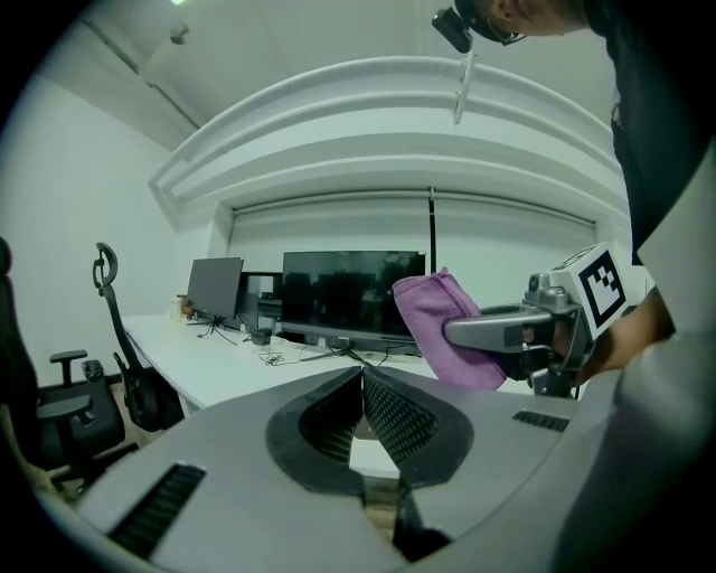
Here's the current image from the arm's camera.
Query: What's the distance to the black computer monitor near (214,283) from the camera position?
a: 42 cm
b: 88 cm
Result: b: 88 cm
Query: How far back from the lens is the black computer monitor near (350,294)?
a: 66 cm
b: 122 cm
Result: a: 66 cm
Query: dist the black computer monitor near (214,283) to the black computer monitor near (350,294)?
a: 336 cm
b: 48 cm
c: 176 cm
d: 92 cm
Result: d: 92 cm
